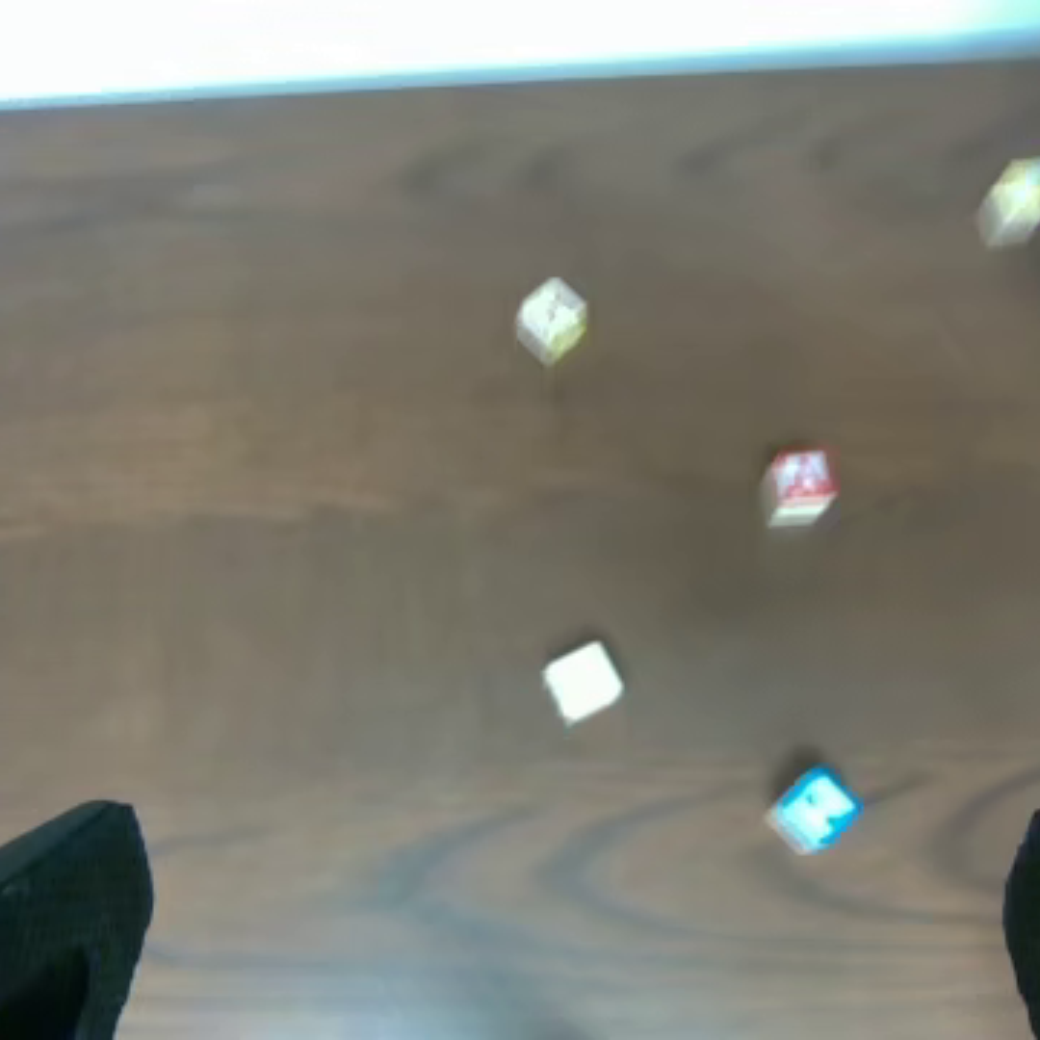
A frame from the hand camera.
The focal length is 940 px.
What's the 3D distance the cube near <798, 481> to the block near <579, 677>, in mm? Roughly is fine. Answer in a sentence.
I get 173 mm.
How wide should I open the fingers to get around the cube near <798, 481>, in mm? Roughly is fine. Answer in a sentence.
It's about 42 mm across.
